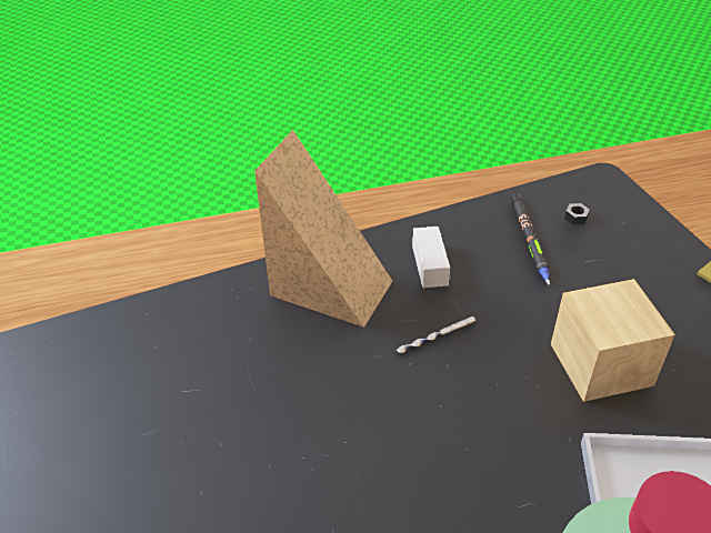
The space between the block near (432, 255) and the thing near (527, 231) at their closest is 67 mm.
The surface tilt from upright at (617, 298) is 90 deg.
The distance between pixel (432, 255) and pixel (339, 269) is 74 mm.
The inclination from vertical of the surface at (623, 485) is 90 deg.
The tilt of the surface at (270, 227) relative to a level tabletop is 90 deg.
